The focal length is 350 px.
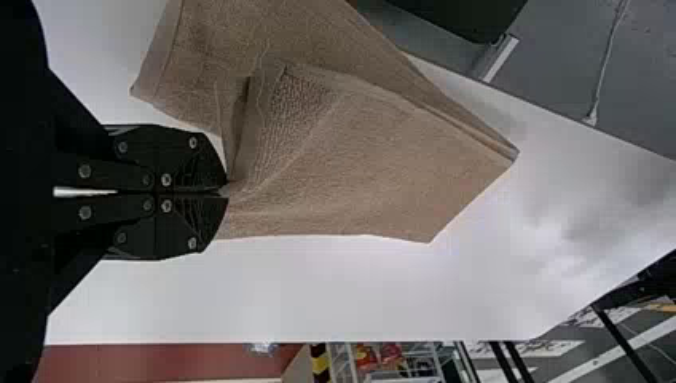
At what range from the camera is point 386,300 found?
65.5 cm

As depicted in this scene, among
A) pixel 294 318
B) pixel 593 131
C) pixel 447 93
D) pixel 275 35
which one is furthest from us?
pixel 294 318

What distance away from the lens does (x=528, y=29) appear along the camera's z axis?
1206 millimetres

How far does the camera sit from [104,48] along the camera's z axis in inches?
10.70

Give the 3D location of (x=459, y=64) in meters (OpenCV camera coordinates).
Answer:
(0.419, -0.450, 1.238)

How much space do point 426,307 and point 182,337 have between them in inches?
18.20

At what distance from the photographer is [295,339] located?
68.8 centimetres

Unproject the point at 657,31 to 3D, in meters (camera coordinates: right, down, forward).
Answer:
(1.198, -0.606, 1.314)

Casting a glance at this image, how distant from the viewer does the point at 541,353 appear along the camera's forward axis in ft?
13.699

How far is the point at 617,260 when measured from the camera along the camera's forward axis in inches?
28.99

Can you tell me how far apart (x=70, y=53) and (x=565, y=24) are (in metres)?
1.465

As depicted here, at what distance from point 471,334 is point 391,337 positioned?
0.740ft

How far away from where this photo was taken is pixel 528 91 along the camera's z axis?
138.6 cm

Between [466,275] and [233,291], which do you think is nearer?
[233,291]

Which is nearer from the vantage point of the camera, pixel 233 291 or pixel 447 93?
pixel 447 93

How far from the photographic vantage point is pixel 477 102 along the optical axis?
386mm

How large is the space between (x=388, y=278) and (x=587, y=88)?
1.390 metres

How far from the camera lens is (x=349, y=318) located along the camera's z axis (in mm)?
673

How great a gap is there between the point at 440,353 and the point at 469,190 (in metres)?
2.345

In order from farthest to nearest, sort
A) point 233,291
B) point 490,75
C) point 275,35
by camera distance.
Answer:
point 490,75 > point 233,291 > point 275,35

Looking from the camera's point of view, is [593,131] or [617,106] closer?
[593,131]

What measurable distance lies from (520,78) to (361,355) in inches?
58.75

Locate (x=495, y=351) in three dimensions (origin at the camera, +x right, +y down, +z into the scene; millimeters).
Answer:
(1053, 1122, 2384)
